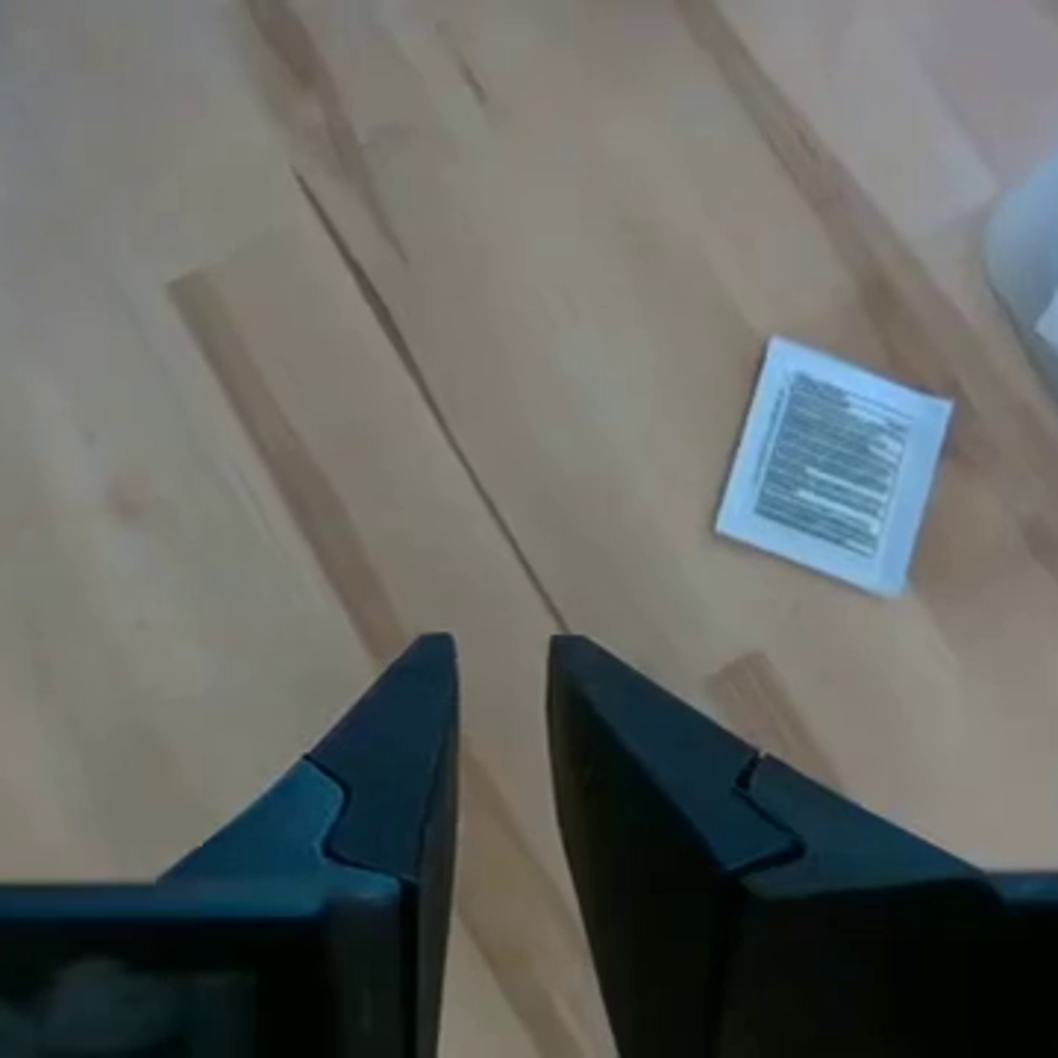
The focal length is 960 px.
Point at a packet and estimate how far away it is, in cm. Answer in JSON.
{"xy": [836, 465], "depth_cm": 24.8}
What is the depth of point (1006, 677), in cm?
24.6
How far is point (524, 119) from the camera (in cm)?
25.8
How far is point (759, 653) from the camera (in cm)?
24.1
